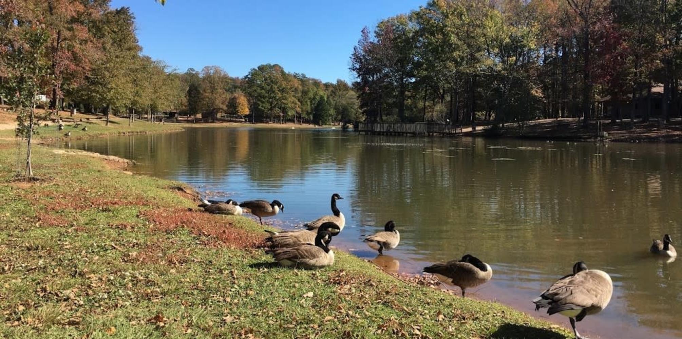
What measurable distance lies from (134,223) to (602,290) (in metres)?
9.13

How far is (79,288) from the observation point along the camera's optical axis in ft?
20.7

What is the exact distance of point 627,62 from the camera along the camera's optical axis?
53656 mm

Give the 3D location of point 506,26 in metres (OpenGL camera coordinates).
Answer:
(23.51, 20.31, -68.56)

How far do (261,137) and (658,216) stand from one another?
199 ft

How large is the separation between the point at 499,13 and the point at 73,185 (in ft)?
221

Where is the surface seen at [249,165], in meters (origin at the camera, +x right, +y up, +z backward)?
(-6.07, 0.29, -32.06)

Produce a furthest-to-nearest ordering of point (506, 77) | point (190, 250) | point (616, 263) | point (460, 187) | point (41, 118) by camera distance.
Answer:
point (506, 77), point (460, 187), point (41, 118), point (616, 263), point (190, 250)

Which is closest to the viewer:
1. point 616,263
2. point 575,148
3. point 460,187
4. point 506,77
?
point 616,263

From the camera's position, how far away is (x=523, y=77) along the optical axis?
221ft

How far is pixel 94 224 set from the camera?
403 inches

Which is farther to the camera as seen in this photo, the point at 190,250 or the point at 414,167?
the point at 414,167

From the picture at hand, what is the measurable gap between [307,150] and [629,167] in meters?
26.6

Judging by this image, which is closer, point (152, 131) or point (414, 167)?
point (414, 167)

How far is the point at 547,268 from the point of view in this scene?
1073 centimetres

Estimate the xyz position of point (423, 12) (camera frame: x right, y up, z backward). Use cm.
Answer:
(1347, 2572, -7912)

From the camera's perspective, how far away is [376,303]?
662 cm

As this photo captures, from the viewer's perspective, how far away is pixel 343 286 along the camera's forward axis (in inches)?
287

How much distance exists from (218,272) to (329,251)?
6.41 feet

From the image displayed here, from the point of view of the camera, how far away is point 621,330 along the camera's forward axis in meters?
7.65

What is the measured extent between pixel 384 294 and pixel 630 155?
123 ft

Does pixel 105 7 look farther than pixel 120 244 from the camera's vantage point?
Yes

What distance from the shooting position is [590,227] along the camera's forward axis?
1452cm
